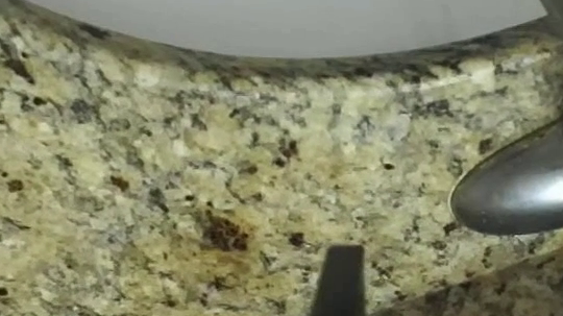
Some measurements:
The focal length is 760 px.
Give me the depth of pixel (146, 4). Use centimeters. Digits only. 29.9
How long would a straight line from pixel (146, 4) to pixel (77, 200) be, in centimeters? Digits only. 8.7
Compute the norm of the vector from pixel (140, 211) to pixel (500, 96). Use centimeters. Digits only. 15.5
